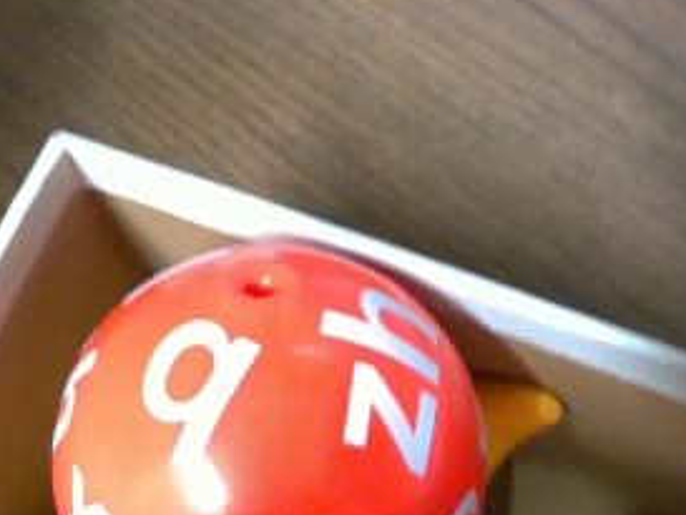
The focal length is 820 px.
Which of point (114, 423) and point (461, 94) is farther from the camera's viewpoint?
point (461, 94)

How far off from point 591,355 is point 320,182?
129 mm

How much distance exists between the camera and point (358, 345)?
101 mm

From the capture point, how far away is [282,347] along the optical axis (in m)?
0.098

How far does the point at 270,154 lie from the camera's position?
246 mm

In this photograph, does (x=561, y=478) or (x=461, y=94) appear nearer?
(x=561, y=478)

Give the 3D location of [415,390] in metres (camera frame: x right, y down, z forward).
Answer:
(0.009, 0.017, 0.103)

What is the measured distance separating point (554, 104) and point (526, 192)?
0.030 m

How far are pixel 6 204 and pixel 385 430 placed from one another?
0.182 meters

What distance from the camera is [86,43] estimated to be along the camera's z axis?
0.260 meters

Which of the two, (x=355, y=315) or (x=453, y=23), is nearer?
(x=355, y=315)

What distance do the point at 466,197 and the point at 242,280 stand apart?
0.476 feet

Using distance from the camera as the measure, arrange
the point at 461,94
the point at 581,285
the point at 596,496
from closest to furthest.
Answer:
the point at 596,496, the point at 581,285, the point at 461,94

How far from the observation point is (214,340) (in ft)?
0.324

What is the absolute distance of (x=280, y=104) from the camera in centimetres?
25.2

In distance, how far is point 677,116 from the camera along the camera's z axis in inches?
9.89

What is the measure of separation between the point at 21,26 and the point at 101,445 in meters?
0.207

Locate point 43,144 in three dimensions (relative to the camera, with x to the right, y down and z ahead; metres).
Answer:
(-0.093, -0.035, 0.247)

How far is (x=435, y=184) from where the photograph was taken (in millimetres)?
243

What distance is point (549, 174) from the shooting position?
0.244m

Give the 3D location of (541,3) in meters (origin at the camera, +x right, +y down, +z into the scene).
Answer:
(0.061, -0.078, 0.266)

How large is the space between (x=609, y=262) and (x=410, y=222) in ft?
0.183

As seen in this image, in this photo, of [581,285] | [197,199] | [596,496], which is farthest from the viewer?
[581,285]
